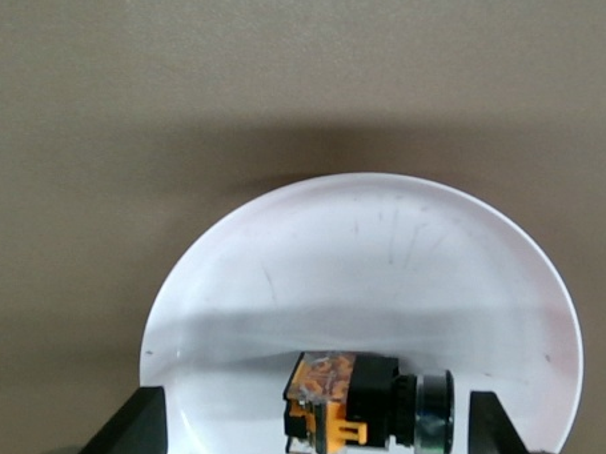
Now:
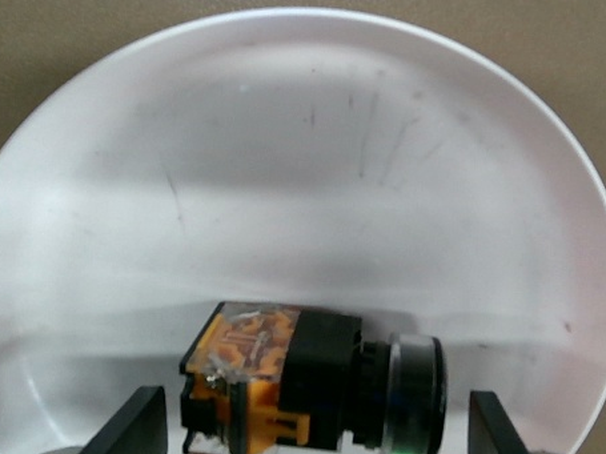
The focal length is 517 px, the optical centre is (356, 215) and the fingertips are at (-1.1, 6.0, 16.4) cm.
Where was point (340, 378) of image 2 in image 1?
[384, 399]
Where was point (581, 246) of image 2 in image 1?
[546, 301]
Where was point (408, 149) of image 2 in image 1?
[421, 243]
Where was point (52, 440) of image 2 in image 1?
[196, 447]
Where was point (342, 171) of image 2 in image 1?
[378, 260]
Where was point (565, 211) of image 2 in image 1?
[532, 278]
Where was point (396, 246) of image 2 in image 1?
[418, 308]
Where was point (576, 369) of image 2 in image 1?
[555, 388]
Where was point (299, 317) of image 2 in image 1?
[355, 360]
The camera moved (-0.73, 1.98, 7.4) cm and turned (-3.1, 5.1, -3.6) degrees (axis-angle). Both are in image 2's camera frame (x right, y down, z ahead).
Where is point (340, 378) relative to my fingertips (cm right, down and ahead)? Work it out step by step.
Match in image 1: (384, 399)
Lens distortion: small
Corrected for the turn = (384, 399) rotated by (3.1, -5.1, 3.6) degrees = (327, 368)
Parallax in x = 327 - 340 = -13 px
Pixels from centre = 327 - 356 = -29 px
Depth = (focal length * move right - pixels from centre * move ahead) / parallax = (517 * (-0.73) - (-29) * 7.4) / (-13) = (-377.41 - (-214.6)) / (-13) = -162.81 / (-13) = 12.5 cm
Right of the camera = (x - centre x) * depth / focal length = (340 - 356) * 12.5 / 517 = -0.4 cm
Down from the camera = (y - centre y) * depth / focal length = (378 - 215) * 12.5 / 517 = 3.9 cm
Offset = (right, down, depth) - fingertips = (-0.4, 3.9, 12.5) - (-1.1, 6.0, 16.4) = (0.7, -2.1, -3.9) cm
If I closed now, would that point be between the fingertips? no
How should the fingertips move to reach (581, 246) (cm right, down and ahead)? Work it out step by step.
Match in image 1: (546, 301)
Lens distortion: small
Corrected for the turn = (546, 301) rotated by (3.1, -5.1, 3.6) degrees = (489, 280)
Parallax in x = 489 - 581 = -92 px
Pixels from centre = 489 - 356 = 133 px
Depth = (focal length * move right - pixels from centre * move ahead) / parallax = (517 * (-0.73) - 133 * 7.4) / (-92) = (-377.41 - 984.2) / (-92) = -1361.61 / (-92) = 14.8 cm
Right of the camera = (x - centre x) * depth / focal length = (581 - 356) * 14.8 / 517 = 6.4 cm
Down from the camera = (y - centre y) * depth / focal length = (246 - 215) * 14.8 / 517 = 0.9 cm
Offset = (right, down, depth) - fingertips = (6.4, 0.9, 14.8) - (-1.1, 6.0, 16.4) = (7.5, -5.1, -1.6) cm
If I closed now, would that point be between the fingertips? no
